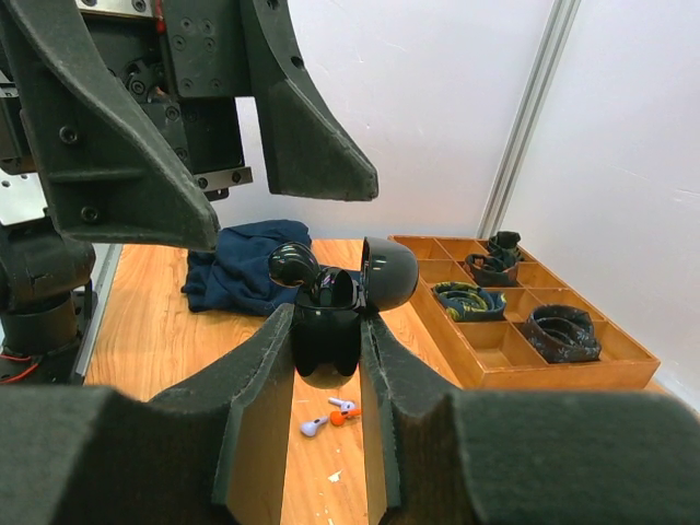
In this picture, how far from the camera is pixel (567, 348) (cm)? Depth: 50.0 cm.
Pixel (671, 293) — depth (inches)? 23.2 in from the camera.
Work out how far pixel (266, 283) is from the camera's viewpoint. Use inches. About 21.8 in from the camera.
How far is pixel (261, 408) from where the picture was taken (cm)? Around 8.3 cm.
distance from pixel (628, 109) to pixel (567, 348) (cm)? approx 40.4 cm
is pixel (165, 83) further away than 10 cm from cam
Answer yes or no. yes
